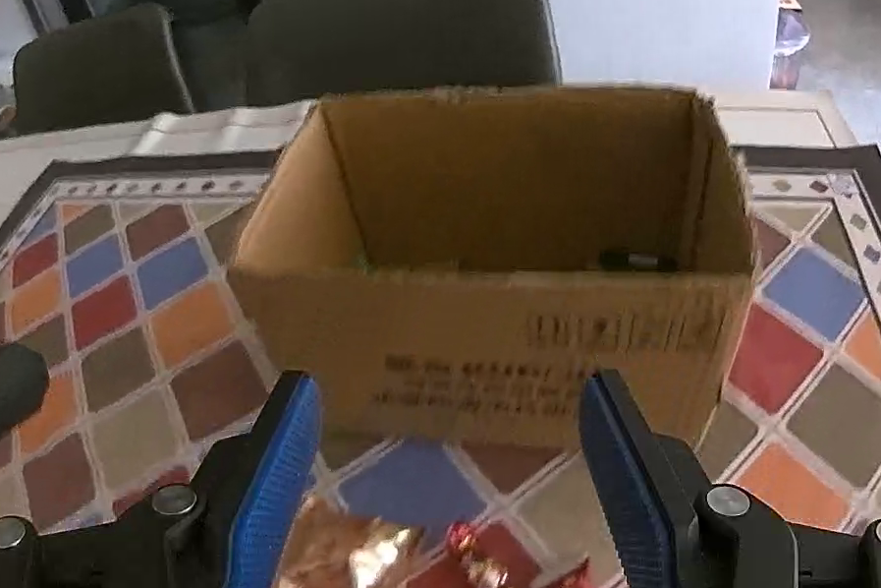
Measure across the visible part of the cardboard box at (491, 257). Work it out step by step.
Physical size ≈ 19.6 cm
Opposite edges: (491, 90), (491, 441)
Apparent size = 441 - 90 = 351 px
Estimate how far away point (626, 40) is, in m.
1.330
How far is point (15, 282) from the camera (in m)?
0.526
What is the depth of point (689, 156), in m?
0.338
